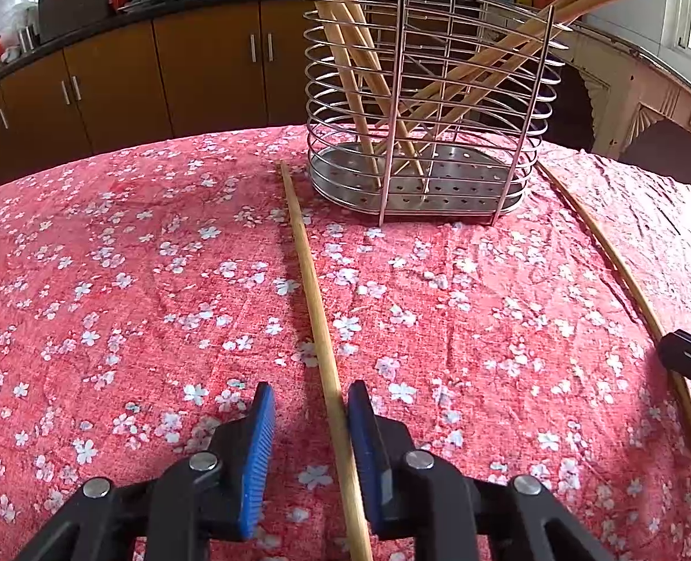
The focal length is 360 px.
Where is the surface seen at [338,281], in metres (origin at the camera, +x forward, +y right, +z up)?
(0.169, -0.003, 0.000)

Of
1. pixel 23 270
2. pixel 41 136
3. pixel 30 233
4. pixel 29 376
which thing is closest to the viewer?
pixel 29 376

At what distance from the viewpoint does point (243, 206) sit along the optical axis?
0.679 ft

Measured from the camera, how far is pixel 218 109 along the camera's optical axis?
1.18m

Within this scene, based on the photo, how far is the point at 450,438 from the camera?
11.9 centimetres

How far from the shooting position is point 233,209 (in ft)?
0.67

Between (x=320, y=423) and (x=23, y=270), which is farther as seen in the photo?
(x=23, y=270)

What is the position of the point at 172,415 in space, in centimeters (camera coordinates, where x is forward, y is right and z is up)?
(11.7, -6.5, -5.0)

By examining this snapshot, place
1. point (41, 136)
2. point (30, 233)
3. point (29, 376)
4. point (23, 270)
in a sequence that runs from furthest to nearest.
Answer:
point (41, 136) > point (30, 233) > point (23, 270) > point (29, 376)

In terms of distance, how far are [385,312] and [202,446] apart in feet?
0.31

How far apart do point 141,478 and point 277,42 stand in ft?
4.29

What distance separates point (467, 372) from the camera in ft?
0.45

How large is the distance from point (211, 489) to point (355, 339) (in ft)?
0.30

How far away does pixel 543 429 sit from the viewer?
12.1 centimetres

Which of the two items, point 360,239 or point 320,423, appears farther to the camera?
point 360,239

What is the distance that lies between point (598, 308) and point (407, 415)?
0.447 ft

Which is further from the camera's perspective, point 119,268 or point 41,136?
point 41,136

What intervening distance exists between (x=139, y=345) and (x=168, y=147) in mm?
205

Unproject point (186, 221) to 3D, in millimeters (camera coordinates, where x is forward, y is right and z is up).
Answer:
(196, -93, 36)

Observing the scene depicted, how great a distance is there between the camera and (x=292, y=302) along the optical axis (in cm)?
15.8

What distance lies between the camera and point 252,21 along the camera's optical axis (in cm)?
95.4

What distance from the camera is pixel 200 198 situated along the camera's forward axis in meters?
0.21

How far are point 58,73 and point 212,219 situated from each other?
1416 mm
